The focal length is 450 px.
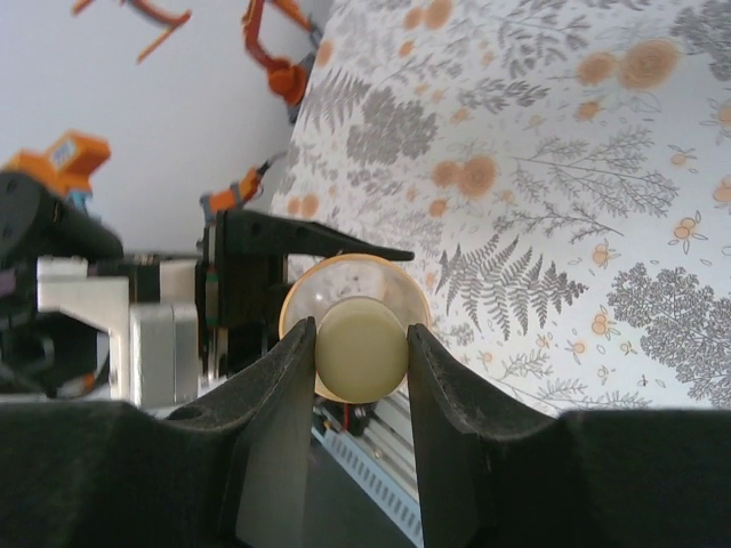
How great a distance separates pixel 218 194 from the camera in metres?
0.76

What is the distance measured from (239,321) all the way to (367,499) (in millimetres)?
393

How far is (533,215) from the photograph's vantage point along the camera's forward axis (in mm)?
428

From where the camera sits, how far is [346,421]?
555 millimetres

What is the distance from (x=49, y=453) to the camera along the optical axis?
3.2 centimetres

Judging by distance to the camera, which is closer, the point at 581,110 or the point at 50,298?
the point at 50,298

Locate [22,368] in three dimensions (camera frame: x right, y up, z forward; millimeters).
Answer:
(-200, -55, 257)

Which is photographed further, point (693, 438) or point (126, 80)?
point (126, 80)

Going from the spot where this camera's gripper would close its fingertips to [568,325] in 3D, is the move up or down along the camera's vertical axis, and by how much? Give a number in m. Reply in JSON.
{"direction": "down", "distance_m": 0.028}

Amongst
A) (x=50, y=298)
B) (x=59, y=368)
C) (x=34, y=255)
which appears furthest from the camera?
(x=59, y=368)

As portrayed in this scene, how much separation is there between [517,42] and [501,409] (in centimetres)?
48.0

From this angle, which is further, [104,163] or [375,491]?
[104,163]

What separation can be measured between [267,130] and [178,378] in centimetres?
67.1

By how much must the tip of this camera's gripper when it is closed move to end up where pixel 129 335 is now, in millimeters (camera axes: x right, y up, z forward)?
(-89, -5, 22)

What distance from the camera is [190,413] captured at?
0.07m

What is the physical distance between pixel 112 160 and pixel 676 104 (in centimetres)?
66.9

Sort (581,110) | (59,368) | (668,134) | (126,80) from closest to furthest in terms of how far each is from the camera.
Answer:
(59,368) → (668,134) → (581,110) → (126,80)

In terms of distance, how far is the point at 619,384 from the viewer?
36.1 centimetres

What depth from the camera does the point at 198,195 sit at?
73.4cm

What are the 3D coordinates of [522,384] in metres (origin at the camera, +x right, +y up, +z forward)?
(0.144, -0.104, 0.418)

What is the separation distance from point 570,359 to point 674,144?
19.3cm

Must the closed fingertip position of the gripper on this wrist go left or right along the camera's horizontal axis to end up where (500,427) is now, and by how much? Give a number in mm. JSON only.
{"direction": "right", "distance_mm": 21}

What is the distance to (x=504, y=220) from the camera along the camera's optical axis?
0.45m

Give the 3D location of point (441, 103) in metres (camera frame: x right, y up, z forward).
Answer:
(0.086, 0.196, 0.521)

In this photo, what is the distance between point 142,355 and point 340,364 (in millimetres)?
82

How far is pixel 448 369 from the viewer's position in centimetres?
9.9

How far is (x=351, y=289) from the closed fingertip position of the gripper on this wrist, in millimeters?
25
